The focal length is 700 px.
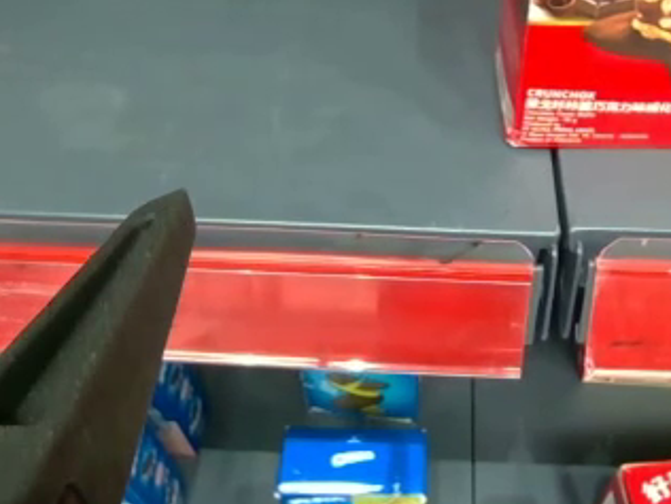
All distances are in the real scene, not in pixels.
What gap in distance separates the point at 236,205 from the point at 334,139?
0.132ft

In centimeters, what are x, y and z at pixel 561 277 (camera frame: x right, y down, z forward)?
(6.8, 0.8, 20.2)

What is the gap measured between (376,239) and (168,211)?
96 millimetres

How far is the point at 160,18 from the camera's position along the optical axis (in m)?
0.285

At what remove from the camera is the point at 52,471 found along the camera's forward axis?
7.7 cm

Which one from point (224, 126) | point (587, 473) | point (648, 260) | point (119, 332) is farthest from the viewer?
point (587, 473)

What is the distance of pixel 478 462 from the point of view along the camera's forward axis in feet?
1.838

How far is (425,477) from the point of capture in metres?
0.434

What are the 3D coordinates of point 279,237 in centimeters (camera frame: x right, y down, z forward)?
(-1.6, -0.4, 21.0)

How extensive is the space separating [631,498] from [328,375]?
23.4 centimetres

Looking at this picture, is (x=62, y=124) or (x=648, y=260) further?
(x=62, y=124)

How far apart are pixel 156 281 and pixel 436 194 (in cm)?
12.1

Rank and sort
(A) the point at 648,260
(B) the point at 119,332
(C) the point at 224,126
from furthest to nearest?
(C) the point at 224,126 > (A) the point at 648,260 > (B) the point at 119,332

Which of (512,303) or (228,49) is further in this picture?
(228,49)

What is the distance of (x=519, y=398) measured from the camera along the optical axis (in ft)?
1.930

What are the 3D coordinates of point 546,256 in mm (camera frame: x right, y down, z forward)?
(62, 1, 198)

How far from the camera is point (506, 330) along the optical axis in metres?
0.206

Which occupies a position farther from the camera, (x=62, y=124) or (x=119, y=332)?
(x=62, y=124)

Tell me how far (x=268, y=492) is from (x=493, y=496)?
0.178m

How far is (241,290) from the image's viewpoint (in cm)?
21.2

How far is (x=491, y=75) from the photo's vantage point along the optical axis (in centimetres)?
24.7

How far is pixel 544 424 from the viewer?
57.3 centimetres

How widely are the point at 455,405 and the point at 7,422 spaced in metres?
0.541
